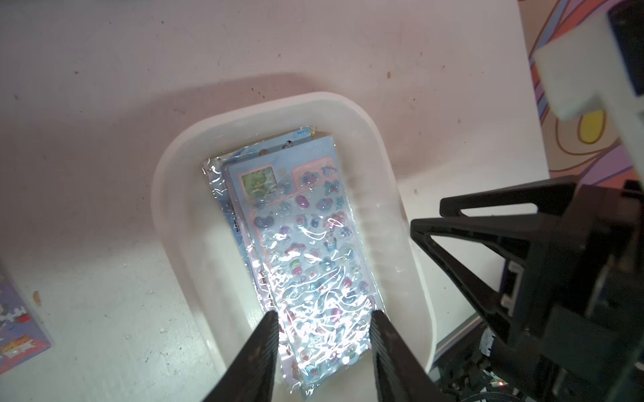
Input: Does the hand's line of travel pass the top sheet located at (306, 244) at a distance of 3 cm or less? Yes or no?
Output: No
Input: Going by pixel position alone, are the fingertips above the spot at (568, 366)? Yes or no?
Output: Yes.
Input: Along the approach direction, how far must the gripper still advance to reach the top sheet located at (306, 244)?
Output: Approx. 0.107 m.
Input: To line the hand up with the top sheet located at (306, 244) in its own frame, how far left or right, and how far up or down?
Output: 0.015 m to the left; 0.043 m down.
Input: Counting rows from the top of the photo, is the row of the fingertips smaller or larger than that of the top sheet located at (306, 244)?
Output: Larger.
